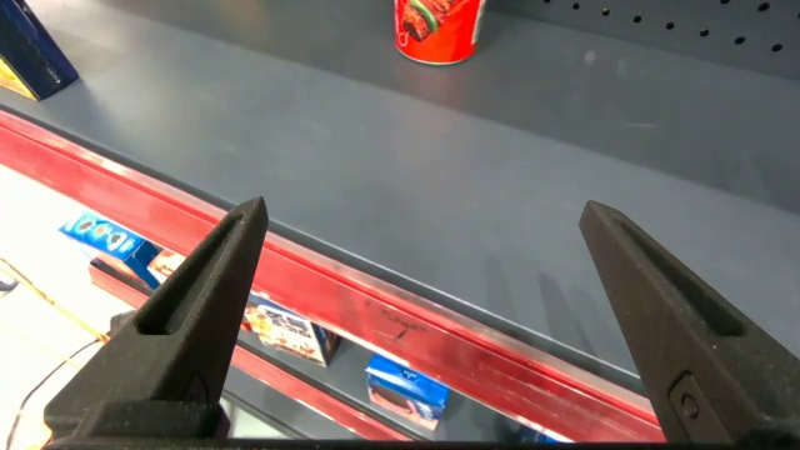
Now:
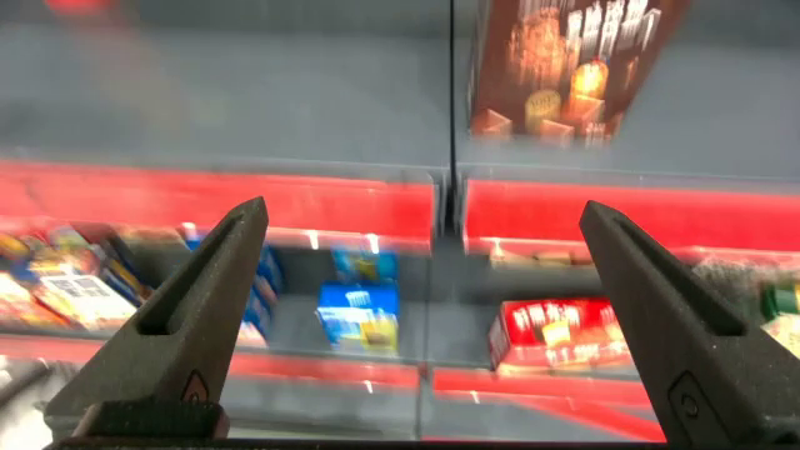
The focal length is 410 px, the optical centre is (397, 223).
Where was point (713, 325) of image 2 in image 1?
on the gripper
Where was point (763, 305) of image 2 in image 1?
out of view
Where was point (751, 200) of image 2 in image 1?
out of view
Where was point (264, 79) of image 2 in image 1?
hidden
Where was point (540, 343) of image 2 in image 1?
out of view
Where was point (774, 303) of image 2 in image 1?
out of view
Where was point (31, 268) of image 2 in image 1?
hidden
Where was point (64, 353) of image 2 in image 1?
hidden
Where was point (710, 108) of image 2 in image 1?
out of view
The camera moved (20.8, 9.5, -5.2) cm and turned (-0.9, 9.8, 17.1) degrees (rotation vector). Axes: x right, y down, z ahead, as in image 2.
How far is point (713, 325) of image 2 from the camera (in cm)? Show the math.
In image 1: it moves with the camera, so can't triangulate
Depth ≈ 7.9 cm
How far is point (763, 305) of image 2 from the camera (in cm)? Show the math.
In image 1: out of view, so can't triangulate
Depth ≈ 46.1 cm
